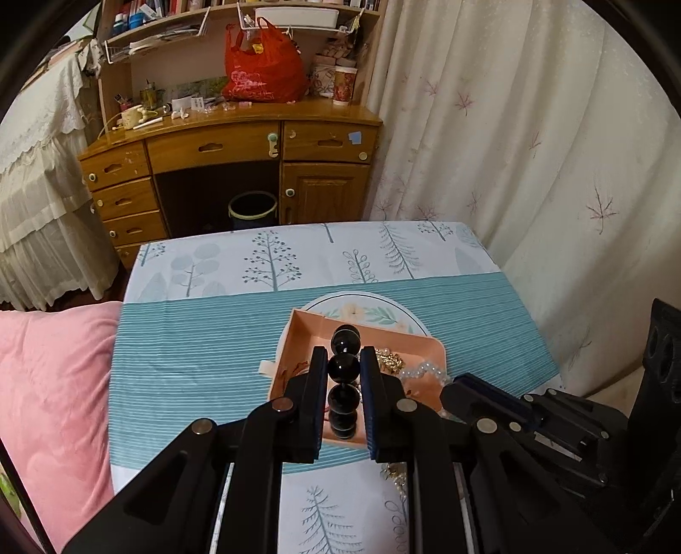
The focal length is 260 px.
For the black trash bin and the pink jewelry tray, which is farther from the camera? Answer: The black trash bin.
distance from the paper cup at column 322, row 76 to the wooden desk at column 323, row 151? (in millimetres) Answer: 467 mm.
